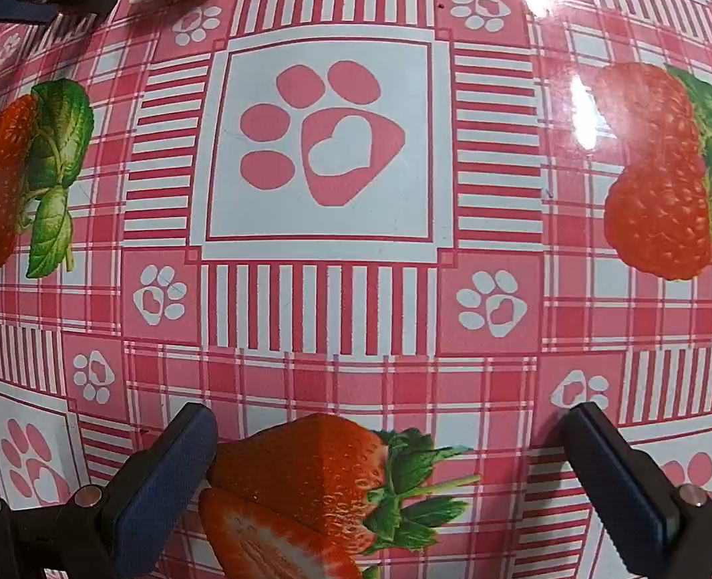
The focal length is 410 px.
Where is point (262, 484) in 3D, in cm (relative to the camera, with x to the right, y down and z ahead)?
(-2.9, 5.8, 11.2)

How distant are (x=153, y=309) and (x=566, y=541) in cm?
15.4

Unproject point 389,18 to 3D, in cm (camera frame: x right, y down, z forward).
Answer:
(0.9, -8.7, 11.0)

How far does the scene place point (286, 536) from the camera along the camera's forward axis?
0.364 feet

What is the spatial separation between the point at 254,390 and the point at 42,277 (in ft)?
0.316

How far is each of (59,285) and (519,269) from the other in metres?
0.155

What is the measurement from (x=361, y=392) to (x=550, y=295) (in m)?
0.060

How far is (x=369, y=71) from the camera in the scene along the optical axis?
0.363 ft

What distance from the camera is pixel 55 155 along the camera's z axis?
12.2 cm

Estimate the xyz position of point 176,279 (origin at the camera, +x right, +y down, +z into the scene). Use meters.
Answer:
(-0.055, -0.003, 0.116)

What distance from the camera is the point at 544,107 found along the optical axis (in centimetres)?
10.7

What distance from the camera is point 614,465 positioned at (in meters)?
0.072

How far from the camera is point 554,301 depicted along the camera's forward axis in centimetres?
10.7

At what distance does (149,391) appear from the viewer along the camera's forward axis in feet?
0.386

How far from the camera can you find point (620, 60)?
104mm

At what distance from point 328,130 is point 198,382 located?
8.3 cm

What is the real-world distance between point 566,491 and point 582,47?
0.147 m

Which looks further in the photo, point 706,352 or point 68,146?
point 68,146

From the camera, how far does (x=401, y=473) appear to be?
0.359ft
